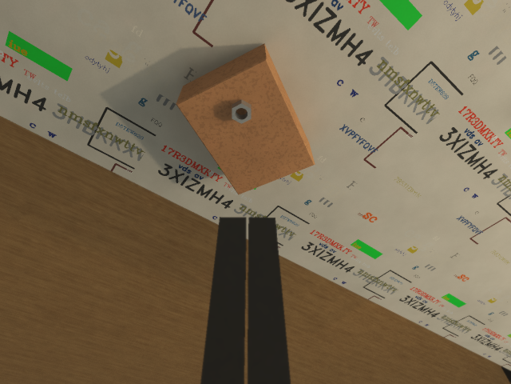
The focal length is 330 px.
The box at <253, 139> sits 11.7 centimetres from the gripper's fingertips.
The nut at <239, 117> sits 11.1 centimetres from the gripper's fingertips.
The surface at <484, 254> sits 36.6 centimetres from the gripper's fingertips.
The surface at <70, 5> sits 19.5 centimetres from the gripper's fingertips.
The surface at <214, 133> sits 11.8 centimetres from the gripper's fingertips.
